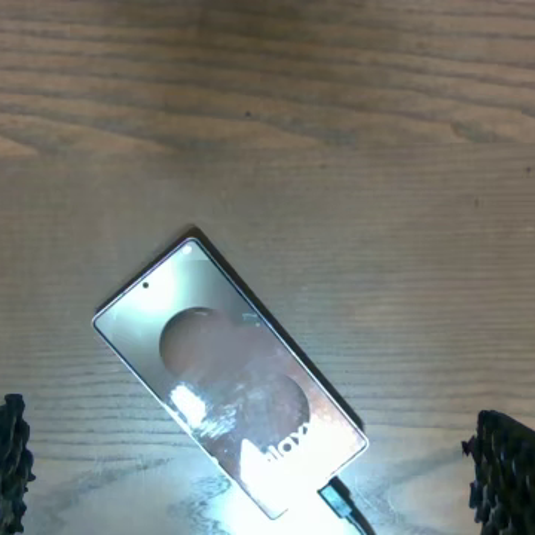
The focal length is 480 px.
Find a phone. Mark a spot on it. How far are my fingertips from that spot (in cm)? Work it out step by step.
Where the fingertips would meet: at (259, 438), depth ≈ 9.5 cm
Phone: at (189, 332), depth ≈ 27.3 cm
Forward = object depth - fingertip depth = 27.3 - 9.5 = 17.8 cm
Right of the fingertips ≈ -4.1 cm
Down from the fingertips ≈ 0.3 cm
Distance = √(forward² + right² + down²) = √(17.8² + (-4.1)² + 0.3²) = 18.3 cm
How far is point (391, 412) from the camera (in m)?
0.30
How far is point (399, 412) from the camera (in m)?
0.30
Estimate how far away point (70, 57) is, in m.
0.27
